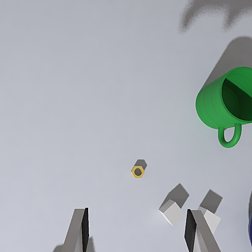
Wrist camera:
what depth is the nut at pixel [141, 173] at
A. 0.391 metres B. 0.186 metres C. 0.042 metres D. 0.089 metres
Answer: A
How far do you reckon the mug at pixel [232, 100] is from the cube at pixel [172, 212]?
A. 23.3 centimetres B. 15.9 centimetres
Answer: A
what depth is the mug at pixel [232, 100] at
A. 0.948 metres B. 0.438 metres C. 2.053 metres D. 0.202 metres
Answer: B
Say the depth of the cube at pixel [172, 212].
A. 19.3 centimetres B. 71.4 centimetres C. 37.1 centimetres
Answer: C
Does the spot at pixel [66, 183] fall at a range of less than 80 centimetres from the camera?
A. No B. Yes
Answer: B
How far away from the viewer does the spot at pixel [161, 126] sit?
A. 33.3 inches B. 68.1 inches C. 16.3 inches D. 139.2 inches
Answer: C
